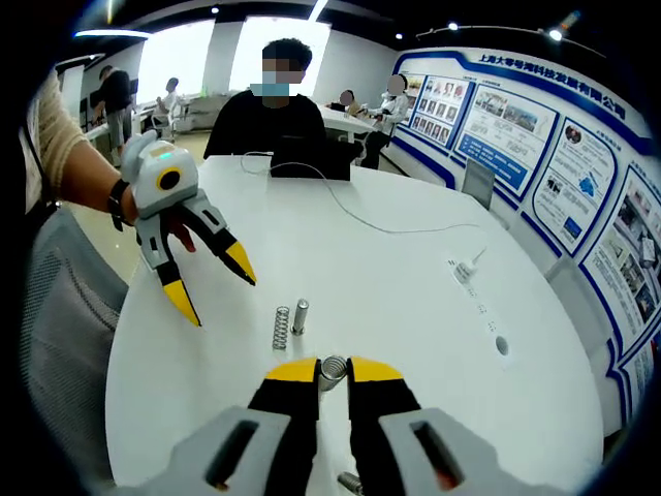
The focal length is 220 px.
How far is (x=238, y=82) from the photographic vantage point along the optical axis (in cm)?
282.9

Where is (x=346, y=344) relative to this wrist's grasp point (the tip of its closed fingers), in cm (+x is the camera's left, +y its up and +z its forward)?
(-1.0, -4.5, 12.0)

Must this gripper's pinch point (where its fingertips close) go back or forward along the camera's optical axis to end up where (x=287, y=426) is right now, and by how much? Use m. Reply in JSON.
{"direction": "back", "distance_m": 0.078}

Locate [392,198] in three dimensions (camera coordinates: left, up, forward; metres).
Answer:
(-0.166, 0.161, 0.592)

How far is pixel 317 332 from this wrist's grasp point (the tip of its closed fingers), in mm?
130

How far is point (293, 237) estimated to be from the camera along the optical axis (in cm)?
36.8

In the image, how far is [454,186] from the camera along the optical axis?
2332mm

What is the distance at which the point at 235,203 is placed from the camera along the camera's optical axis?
0.408m

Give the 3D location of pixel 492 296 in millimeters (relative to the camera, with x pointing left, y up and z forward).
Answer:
(-347, -90, 384)

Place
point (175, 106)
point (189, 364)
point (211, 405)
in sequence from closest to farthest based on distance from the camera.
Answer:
1. point (211, 405)
2. point (189, 364)
3. point (175, 106)

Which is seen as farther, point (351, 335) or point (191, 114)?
point (191, 114)

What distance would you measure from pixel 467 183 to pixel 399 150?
2316 millimetres

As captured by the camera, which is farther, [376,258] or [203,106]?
[203,106]

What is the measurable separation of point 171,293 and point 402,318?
286 millimetres

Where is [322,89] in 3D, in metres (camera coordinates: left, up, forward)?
(0.232, 3.181, 3.292)

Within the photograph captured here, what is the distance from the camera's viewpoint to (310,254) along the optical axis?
346 mm

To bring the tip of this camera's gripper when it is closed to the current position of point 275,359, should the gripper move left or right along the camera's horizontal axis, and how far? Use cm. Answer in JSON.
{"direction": "left", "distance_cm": 6.9}

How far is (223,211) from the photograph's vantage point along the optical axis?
379 mm

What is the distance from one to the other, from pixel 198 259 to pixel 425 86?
3.893 metres

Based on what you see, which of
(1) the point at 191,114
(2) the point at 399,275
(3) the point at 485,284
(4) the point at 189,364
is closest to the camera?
(4) the point at 189,364

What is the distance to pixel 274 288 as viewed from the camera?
28.1 centimetres

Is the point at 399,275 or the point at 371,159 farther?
the point at 371,159

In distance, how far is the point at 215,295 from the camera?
0.248 metres

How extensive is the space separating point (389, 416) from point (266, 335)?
20.6cm

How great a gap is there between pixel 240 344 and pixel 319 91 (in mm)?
4493

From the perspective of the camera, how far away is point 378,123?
6.823 ft

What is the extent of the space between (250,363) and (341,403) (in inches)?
4.13
